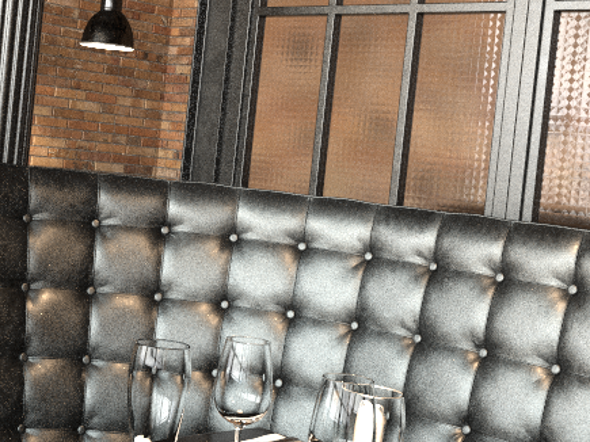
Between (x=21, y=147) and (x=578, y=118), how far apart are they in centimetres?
158

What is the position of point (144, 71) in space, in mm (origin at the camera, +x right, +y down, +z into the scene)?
(-1141, -1137, 9029)

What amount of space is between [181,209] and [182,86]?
19.9ft

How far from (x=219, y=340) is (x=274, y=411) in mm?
226

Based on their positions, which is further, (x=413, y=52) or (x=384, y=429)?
(x=413, y=52)

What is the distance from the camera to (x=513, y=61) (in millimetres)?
3261

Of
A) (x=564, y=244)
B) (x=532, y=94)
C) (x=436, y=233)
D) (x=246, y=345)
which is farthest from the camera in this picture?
(x=532, y=94)

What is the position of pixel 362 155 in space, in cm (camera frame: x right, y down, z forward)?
(20, -20, 363)

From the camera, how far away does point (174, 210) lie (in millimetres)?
3111

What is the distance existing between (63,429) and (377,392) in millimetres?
1367

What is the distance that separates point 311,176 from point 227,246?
2.30 feet

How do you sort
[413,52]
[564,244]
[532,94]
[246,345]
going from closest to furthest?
[246,345]
[564,244]
[532,94]
[413,52]

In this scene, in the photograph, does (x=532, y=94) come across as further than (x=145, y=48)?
No

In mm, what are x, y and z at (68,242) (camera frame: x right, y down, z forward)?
(-576, 54, 3029)

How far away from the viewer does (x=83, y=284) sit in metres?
3.05

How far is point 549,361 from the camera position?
104 inches

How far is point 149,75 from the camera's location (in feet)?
29.8

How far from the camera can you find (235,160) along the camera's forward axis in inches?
156

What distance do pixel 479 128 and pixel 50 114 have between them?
18.3 ft

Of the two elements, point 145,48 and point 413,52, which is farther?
point 145,48

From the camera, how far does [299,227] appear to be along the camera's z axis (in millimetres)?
3074

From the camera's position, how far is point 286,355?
3016 mm

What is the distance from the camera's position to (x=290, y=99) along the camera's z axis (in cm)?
383
